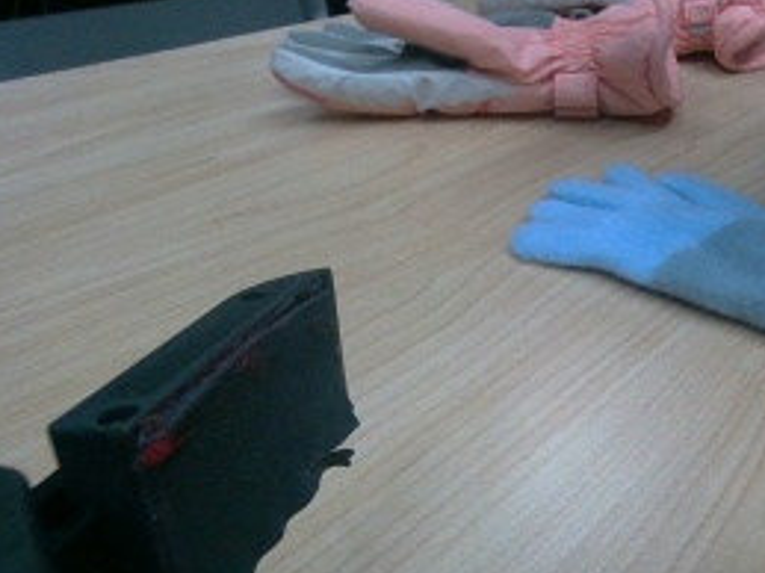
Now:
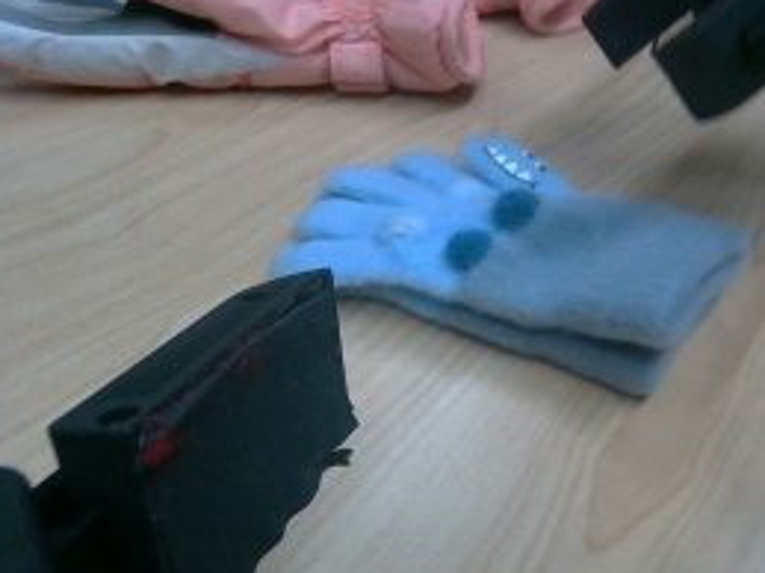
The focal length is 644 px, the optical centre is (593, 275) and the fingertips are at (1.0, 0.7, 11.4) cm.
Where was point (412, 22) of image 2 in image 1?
[624, 53]
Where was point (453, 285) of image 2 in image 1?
[656, 267]
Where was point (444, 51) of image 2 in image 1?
[651, 77]
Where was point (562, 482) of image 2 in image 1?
out of view
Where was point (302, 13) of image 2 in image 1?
[534, 50]
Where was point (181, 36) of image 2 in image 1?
[441, 72]
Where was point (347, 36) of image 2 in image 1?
[569, 68]
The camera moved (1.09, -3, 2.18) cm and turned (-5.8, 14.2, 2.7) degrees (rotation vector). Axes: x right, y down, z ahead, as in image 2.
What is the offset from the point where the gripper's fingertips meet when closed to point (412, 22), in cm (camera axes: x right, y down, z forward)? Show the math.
Match in image 1: (624, 53)
Lens distortion: small
With the camera's turn undone = (624, 53) rotated by (5.8, -14.2, -2.7) degrees = (447, -26)
Disparity in y = -26 − 22 = -48 px
Pixels from centre = -26 − 275 = -301 px
Depth = (focal length × move down − pixels from centre × move ahead) ÷ disparity = (644 × (-3) − (-301) × 2.18) ÷ (-48) = (-1932 − (-656.18)) ÷ (-48) = -1275.82 ÷ (-48) = 26.6 cm
Right of the camera = (x − centre x) × depth ÷ focal length = (412 − 593) × 26.6 ÷ 644 = -7.5 cm
Down from the camera = (y − centre y) × depth ÷ focal length = (22 − 275) × 26.6 ÷ 644 = -10.5 cm
Offset = (right, down, depth) − fingertips = (-7.5, -10.5, 26.6) − (1.0, 0.7, 11.4) = (-8.5, -11.2, 15.2) cm
Would closing now pinch that exact spot? no
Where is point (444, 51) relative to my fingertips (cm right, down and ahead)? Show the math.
Match in image 1: (651, 77)
Lens distortion: small
With the camera's turn undone = (651, 77) rotated by (5.8, -14.2, -2.7) degrees = (478, 1)
Disparity in y = 1 − 51 = -50 px
Pixels from centre = 1 − 275 = -274 px
Depth = (focal length × move down − pixels from centre × move ahead) ÷ disparity = (644 × (-3) − (-274) × 2.18) ÷ (-50) = (-1932 − (-597.32)) ÷ (-50) = -1334.68 ÷ (-50) = 26.7 cm
Right of the camera = (x − centre x) × depth ÷ focal length = (444 − 593) × 26.7 ÷ 644 = -6.2 cm
Down from the camera = (y − centre y) × depth ÷ focal length = (51 − 275) × 26.7 ÷ 644 = -9.3 cm
Offset = (right, down, depth) − fingertips = (-6.2, -9.3, 26.7) − (1.0, 0.7, 11.4) = (-7.2, -10.0, 15.3) cm
Would closing now pinch that exact spot? no
